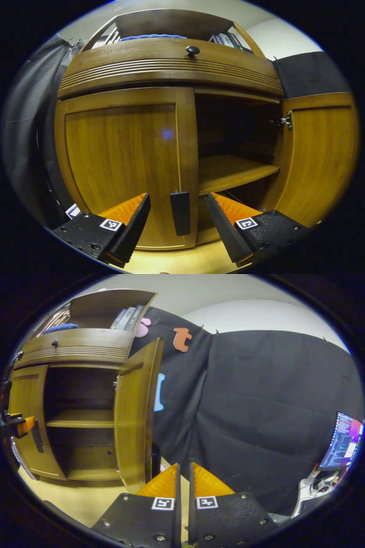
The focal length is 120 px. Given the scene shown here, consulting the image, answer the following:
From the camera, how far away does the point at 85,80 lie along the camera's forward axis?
146 mm

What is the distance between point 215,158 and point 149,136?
345mm

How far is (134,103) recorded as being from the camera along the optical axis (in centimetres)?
17.4

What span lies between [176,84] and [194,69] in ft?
0.159

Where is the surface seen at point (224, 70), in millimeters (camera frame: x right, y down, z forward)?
(84, -151, 200)

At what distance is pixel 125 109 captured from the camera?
17.3cm

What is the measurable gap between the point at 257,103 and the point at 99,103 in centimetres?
36.3

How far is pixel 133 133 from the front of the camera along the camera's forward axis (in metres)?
0.180

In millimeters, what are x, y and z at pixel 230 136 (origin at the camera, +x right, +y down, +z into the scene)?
(223, -3, 532)

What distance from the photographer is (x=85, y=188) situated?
160mm

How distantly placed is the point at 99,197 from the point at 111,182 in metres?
0.056

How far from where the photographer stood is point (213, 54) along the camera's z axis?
199mm

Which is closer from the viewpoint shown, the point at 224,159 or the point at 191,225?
the point at 191,225

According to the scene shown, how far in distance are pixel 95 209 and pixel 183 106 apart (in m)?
0.306

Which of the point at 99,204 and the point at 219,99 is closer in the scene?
the point at 99,204

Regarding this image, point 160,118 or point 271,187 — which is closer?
point 160,118

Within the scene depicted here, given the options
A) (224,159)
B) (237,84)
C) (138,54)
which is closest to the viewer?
(138,54)

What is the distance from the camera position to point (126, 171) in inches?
7.14

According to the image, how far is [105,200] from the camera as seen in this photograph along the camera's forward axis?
0.172 m

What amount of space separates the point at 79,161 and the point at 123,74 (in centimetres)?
19.2

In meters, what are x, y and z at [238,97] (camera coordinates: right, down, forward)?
(0.121, -0.096, 0.228)

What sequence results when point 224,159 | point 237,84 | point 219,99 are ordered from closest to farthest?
point 237,84 → point 219,99 → point 224,159

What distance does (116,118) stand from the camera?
17.1cm
